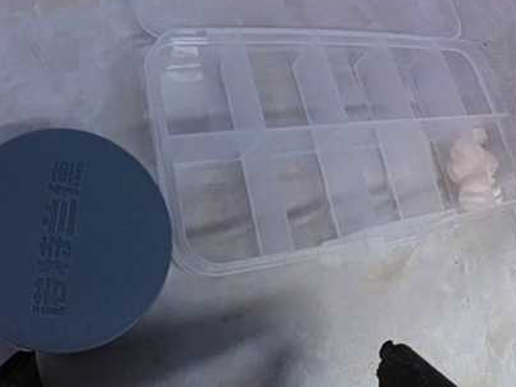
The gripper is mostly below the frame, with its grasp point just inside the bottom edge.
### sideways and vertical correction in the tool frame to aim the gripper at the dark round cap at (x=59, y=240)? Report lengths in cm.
left 3.3 cm; up 2.9 cm

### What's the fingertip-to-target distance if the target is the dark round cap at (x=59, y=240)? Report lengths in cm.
4.5 cm

